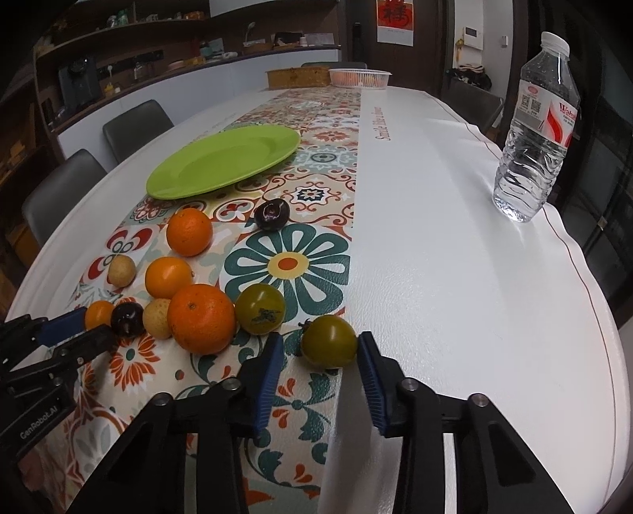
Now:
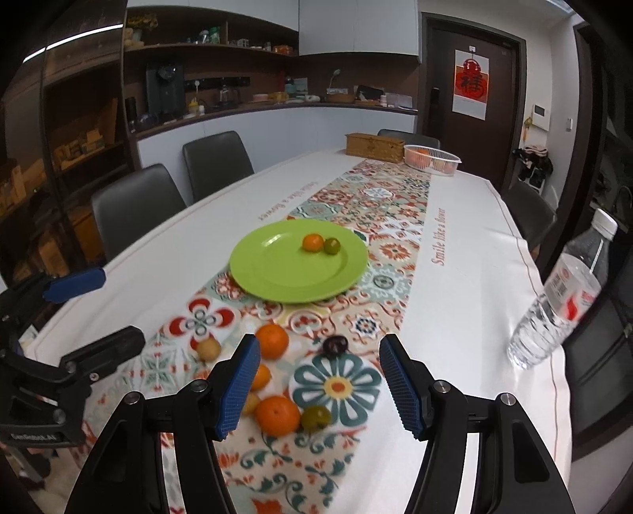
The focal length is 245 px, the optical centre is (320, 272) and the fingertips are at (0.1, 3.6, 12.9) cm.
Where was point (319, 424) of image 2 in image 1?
[266, 313]
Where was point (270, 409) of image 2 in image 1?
[182, 304]
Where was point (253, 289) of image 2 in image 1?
[169, 194]
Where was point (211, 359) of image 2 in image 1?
[127, 283]
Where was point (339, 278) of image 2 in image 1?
[268, 158]
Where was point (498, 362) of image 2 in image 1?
[489, 212]
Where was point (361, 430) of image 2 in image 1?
[336, 315]
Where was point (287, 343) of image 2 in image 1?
[211, 231]
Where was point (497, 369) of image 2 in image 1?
[491, 219]
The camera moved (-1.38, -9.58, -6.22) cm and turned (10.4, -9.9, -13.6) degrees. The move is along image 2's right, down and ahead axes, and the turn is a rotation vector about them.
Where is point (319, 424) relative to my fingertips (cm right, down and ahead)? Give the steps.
Same point in image 1: (266, 313)
Lens distortion: too large to triangulate
Depth by eye ≈ 18.6 cm
Right of the camera ≈ -0.1 cm
Down from the camera ≈ 13.4 cm
From the fingertips = (right, down, depth) − fingertips = (-0.1, 13.4, 18.6) − (0.1, 3.6, 12.9) = (-0.2, 9.8, 5.7) cm
Between the fingers? no
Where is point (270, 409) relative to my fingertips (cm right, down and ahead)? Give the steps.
Same point in image 1: (182, 304)
Lens distortion: too large to triangulate
Depth by eye ≈ 18.5 cm
Right of the camera ≈ -4.4 cm
Down from the camera ≈ 12.0 cm
From the fingertips = (right, down, depth) − fingertips = (-4.4, 12.0, 18.5) − (0.1, 3.6, 12.9) = (-4.5, 8.4, 5.6) cm
Between the fingers? no
